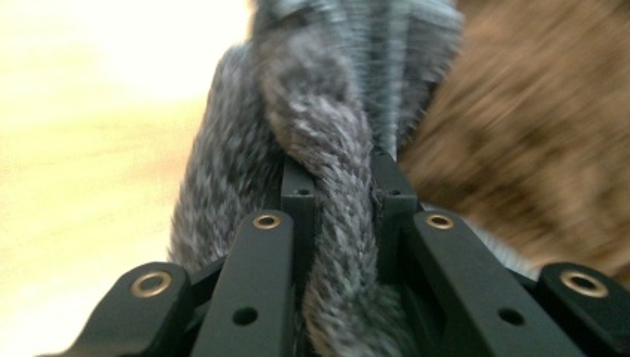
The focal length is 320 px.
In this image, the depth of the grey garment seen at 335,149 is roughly 0.086 meters.
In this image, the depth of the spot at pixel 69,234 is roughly 0.156 meters.
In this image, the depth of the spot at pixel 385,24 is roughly 0.094 meters.
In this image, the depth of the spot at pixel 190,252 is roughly 0.105 meters.
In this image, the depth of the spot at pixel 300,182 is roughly 0.086 meters.
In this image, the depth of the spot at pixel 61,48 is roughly 0.215 meters.
